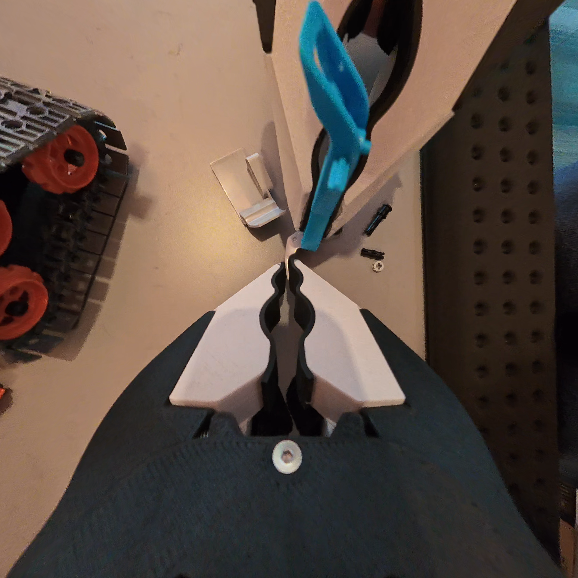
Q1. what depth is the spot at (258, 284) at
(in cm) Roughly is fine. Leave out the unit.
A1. 11

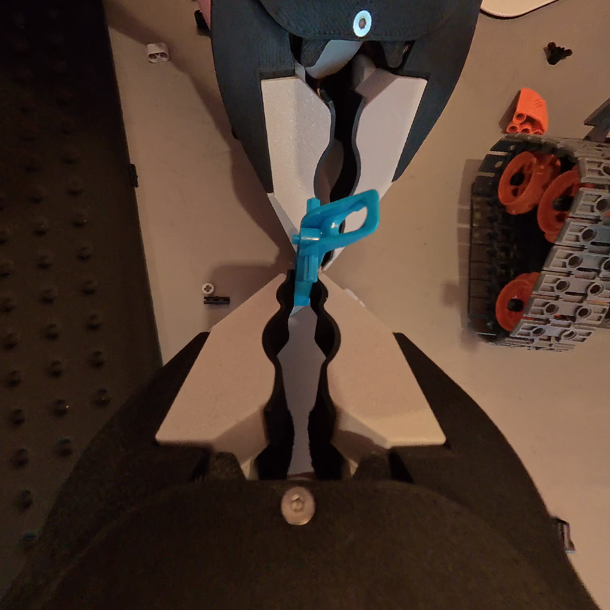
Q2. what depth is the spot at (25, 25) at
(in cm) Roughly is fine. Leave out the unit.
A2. 20

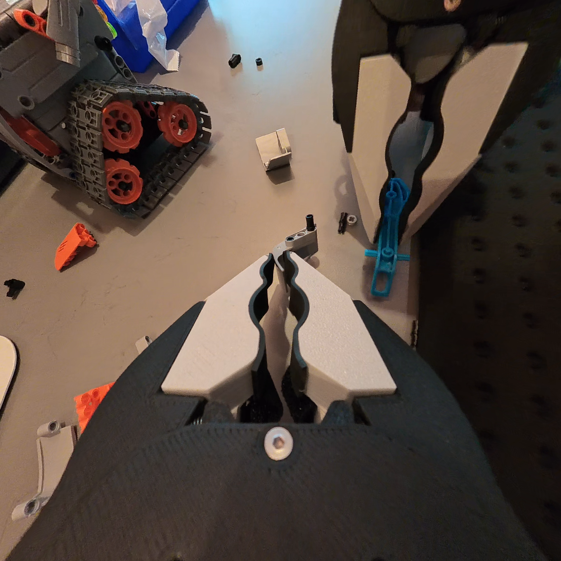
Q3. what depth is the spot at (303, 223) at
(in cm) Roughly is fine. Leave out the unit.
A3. 19

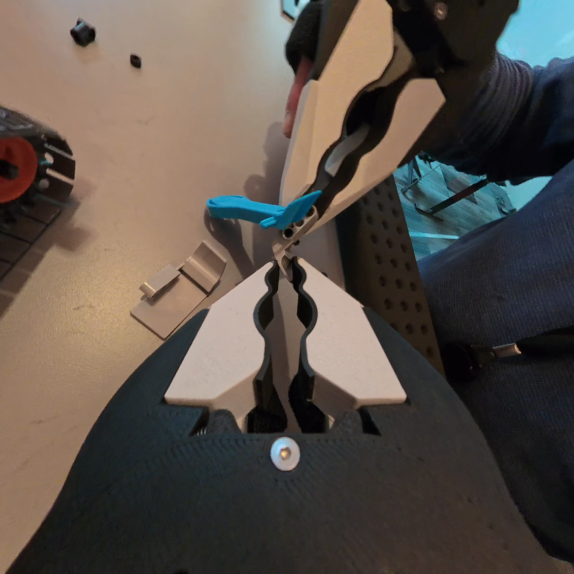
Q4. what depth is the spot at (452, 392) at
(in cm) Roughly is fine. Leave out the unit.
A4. 6

